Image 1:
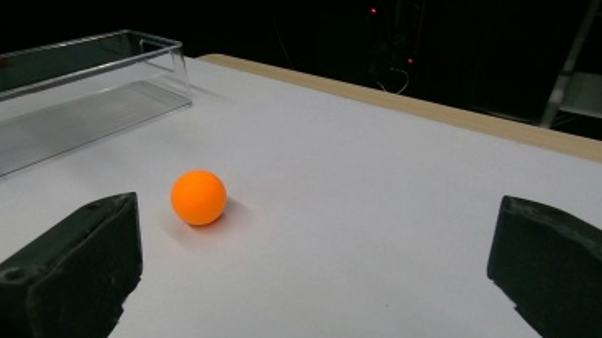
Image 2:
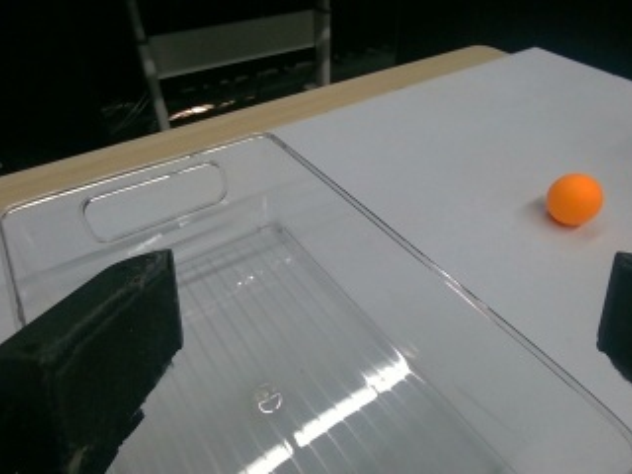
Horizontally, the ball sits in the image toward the right.
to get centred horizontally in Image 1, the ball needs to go right.
